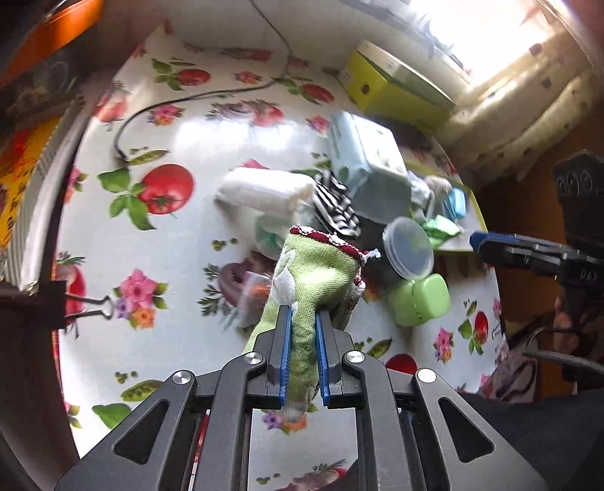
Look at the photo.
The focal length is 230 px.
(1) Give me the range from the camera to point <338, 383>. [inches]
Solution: Roughly 2.8 in.
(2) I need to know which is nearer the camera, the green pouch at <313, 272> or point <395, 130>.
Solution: The green pouch at <313, 272>.
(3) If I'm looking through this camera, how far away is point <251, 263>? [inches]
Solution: Roughly 8.9 in.
